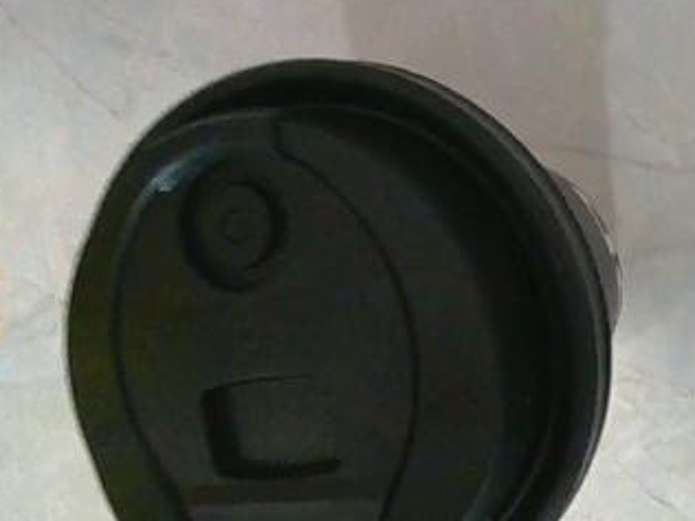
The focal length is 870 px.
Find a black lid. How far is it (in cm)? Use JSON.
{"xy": [342, 308], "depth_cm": 11.2}
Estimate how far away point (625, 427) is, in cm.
22.5
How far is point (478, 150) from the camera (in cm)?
11.6
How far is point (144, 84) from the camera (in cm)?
26.6
